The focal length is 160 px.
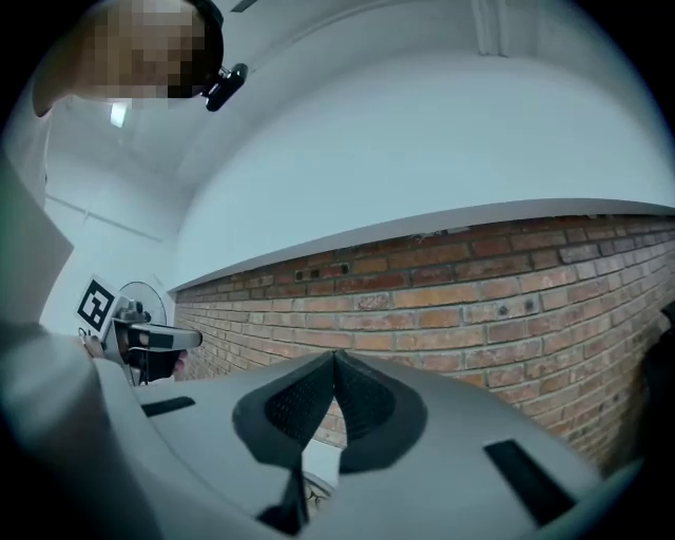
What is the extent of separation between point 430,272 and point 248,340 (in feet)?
2.62

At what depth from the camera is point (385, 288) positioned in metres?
0.45

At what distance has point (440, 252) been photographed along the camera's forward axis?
1.303 feet

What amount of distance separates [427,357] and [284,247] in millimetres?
514

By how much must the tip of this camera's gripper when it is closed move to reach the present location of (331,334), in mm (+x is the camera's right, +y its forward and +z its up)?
(-10, 382, -147)

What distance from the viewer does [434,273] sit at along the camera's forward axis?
39.4cm

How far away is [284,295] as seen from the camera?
0.62 meters

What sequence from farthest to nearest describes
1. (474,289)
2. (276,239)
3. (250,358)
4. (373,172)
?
(250,358) > (276,239) > (373,172) > (474,289)

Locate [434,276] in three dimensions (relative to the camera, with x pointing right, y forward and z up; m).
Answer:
(0.262, 0.392, -0.012)

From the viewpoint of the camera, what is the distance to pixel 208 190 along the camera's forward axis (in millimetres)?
1319

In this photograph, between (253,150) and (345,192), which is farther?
(253,150)

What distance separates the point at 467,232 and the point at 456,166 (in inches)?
7.22

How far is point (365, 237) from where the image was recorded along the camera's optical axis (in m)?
0.42

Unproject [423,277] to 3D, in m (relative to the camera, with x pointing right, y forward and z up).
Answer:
(0.236, 0.405, -0.015)

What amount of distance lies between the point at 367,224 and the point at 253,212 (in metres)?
0.55

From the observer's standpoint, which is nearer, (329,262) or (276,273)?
(329,262)

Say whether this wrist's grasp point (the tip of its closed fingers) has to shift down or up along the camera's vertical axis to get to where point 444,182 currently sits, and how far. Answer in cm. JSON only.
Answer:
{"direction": "up", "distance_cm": 26.0}

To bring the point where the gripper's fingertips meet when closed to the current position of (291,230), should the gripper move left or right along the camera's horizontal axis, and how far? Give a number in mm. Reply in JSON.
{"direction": "left", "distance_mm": 137}

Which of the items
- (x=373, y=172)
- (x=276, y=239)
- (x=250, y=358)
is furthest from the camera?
(x=250, y=358)

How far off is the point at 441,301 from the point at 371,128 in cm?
61.6

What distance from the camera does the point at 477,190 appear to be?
0.26m

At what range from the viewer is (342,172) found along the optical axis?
1.479ft

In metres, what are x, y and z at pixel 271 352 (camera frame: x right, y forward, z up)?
(-0.268, 0.585, -0.329)

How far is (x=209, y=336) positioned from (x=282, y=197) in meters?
1.03

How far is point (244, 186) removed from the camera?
31.38 inches

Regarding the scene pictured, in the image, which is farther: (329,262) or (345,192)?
(329,262)

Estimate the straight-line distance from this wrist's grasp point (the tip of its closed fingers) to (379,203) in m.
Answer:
0.36
